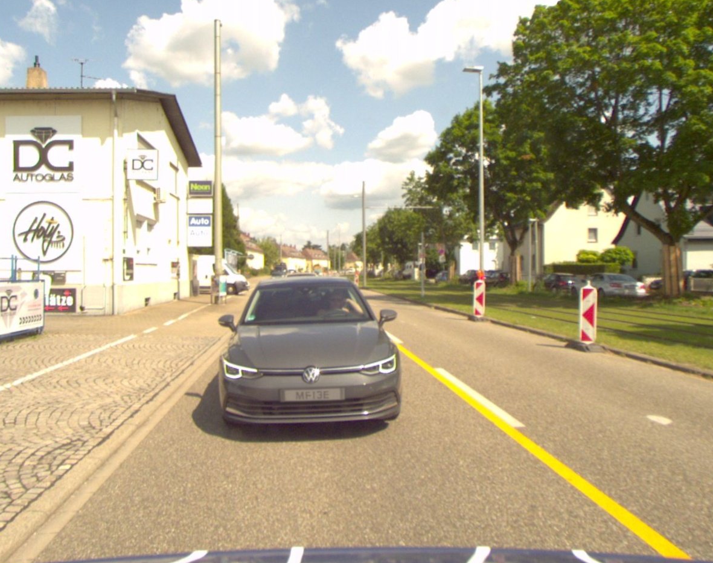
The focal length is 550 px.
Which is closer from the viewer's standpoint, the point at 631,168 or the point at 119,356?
the point at 119,356

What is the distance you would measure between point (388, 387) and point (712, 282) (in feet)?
120

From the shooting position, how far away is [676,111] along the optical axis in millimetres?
23389

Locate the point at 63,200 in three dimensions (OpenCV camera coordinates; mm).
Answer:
(-9539, -2626, 16822)

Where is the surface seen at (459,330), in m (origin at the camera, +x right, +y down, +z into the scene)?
(2.59, 1.29, 14.78)

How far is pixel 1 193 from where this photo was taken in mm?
16678

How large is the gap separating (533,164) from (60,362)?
3691 centimetres

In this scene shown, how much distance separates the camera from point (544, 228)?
2467 inches

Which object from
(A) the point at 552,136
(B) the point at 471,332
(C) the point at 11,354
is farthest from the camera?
(A) the point at 552,136

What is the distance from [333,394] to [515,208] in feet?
119

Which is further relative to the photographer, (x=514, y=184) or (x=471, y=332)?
(x=514, y=184)

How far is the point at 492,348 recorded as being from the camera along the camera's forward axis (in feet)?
38.5

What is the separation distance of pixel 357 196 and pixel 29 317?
141 ft

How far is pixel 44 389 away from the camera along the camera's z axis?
7.14m

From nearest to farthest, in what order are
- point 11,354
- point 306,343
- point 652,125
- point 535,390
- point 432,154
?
point 306,343, point 535,390, point 11,354, point 652,125, point 432,154

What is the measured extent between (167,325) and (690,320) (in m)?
16.2

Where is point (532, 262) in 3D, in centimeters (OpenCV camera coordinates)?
(1973, -222, 6557)

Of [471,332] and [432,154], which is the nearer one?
[471,332]

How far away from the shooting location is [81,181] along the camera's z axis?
16909 mm

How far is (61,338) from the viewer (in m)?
12.1

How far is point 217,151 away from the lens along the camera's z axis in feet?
75.3

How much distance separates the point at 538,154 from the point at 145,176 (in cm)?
2831

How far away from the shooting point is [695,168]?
2121 centimetres
